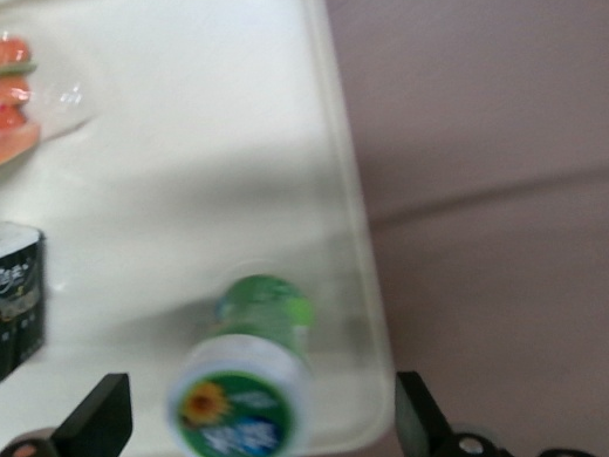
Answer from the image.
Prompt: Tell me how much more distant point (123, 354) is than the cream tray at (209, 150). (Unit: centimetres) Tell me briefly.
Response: 3.7 cm farther.

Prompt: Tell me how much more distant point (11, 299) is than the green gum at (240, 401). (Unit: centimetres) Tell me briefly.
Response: 5.3 cm farther.

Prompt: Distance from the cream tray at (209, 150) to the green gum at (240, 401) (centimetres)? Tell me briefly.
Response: Estimated: 11.9 cm.

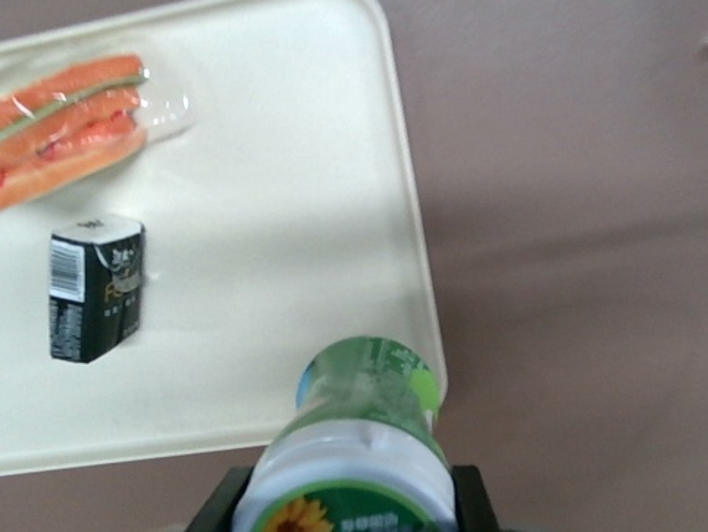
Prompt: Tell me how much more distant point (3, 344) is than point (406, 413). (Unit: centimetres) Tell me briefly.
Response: 24.7 cm farther.

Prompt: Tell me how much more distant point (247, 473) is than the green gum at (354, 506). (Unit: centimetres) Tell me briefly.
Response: 2.1 cm farther.

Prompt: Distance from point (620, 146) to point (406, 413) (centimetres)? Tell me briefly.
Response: Estimated: 23.5 cm.

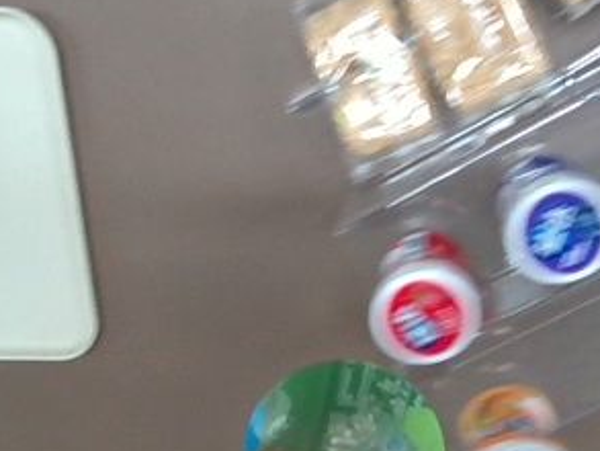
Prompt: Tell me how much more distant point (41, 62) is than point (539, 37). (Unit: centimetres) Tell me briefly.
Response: 10.3 cm farther.

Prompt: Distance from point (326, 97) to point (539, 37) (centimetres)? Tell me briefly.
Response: Estimated: 15.3 cm.

